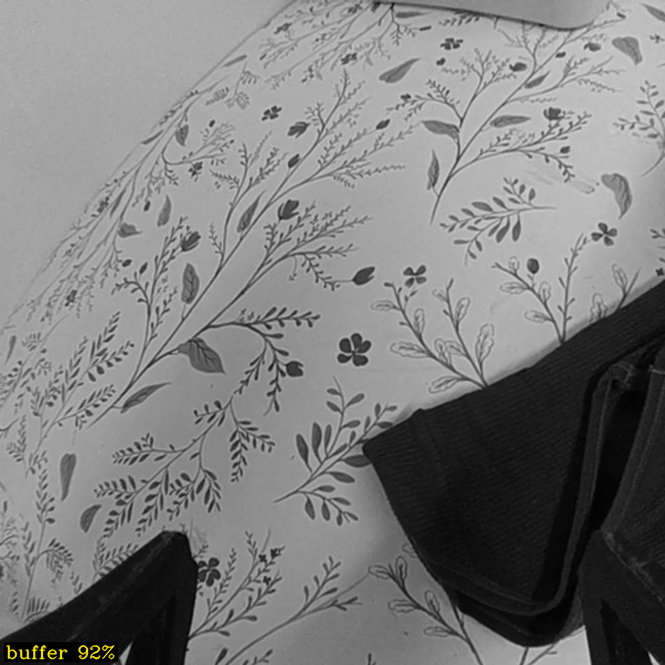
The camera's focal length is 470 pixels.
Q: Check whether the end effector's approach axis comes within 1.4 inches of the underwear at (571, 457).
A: Nope
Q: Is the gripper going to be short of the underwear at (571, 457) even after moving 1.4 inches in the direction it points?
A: Yep
